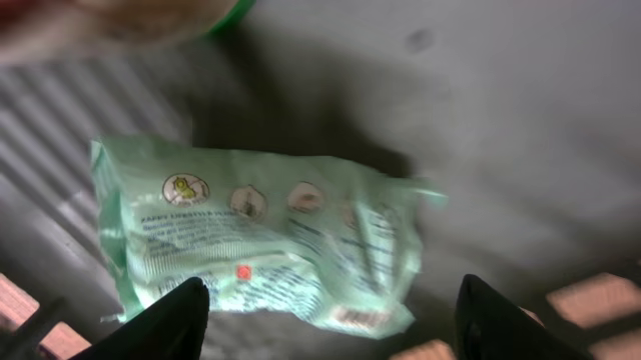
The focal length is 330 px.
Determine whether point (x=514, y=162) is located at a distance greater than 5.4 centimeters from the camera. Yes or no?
Yes.
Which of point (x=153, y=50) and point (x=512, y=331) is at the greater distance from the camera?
point (x=153, y=50)
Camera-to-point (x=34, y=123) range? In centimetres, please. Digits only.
12.2
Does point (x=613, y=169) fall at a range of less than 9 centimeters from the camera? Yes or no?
No.
